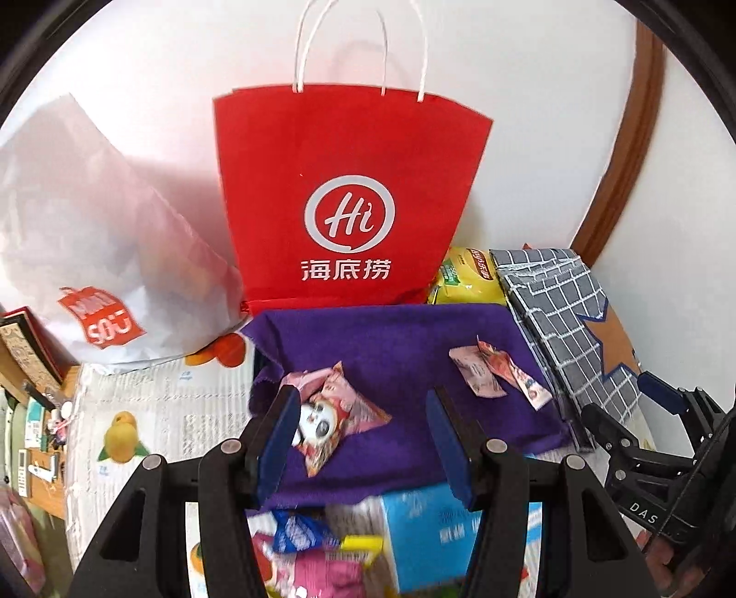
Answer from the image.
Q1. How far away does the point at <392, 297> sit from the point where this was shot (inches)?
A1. Roughly 13 inches.

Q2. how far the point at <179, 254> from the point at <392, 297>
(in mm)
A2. Straight line: 245 millimetres.

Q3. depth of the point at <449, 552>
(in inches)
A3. The point at <449, 552> sits about 6 inches away.

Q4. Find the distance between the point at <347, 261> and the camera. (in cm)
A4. Looks like 29 centimetres.

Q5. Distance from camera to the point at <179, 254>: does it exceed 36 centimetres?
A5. No.

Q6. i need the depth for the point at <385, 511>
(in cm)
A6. The camera is 18 centimetres from the point at <385, 511>.

